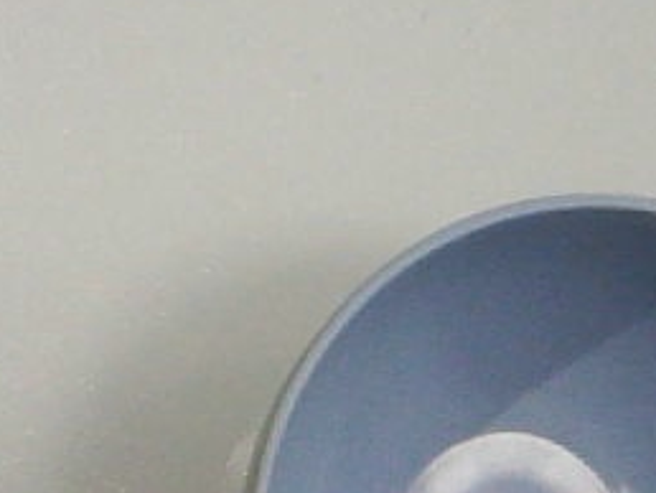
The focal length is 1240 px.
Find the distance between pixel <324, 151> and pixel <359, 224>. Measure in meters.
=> About 0.020 m
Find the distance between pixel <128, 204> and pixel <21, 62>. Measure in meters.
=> About 0.044 m
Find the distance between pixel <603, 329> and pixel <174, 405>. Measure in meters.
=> About 0.098 m
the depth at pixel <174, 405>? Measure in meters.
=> About 0.289 m
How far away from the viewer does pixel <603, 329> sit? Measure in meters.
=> About 0.269 m
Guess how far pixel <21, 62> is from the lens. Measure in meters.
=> About 0.304 m
